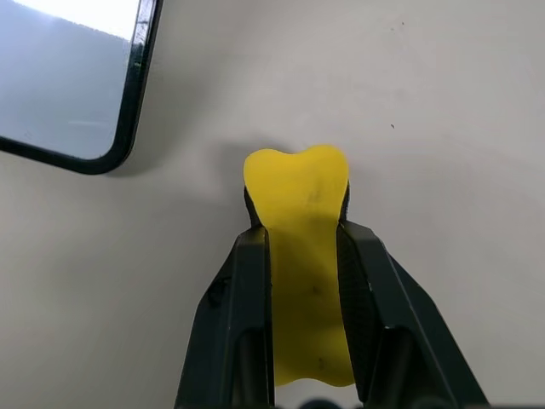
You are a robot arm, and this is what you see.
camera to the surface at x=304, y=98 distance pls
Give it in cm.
11.7 cm
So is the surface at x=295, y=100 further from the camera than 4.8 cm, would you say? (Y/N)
Y
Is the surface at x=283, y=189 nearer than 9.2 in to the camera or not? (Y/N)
Y
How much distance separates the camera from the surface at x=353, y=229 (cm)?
8.3 cm
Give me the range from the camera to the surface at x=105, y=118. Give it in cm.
9.5 cm
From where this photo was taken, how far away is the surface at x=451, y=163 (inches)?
5.0 in
